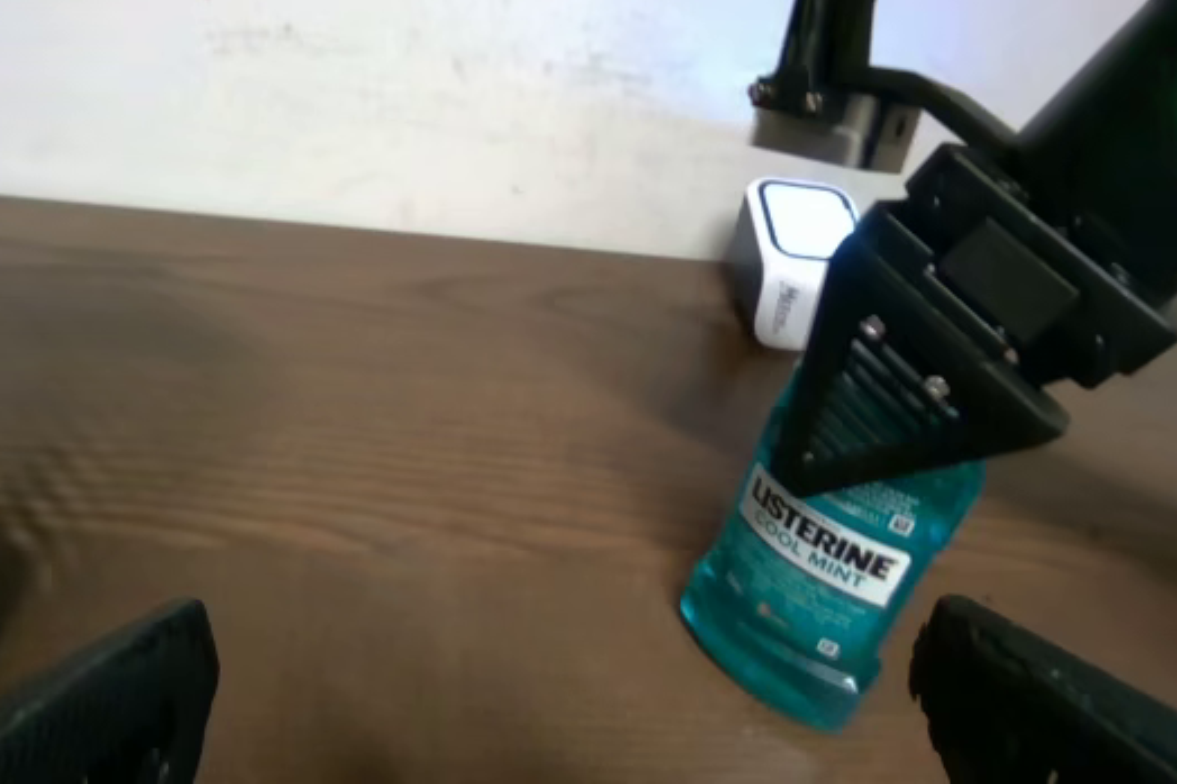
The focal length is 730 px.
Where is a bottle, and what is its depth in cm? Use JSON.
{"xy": [811, 569], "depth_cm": 24.3}
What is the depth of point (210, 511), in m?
0.325
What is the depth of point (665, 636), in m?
0.304
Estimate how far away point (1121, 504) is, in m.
0.426
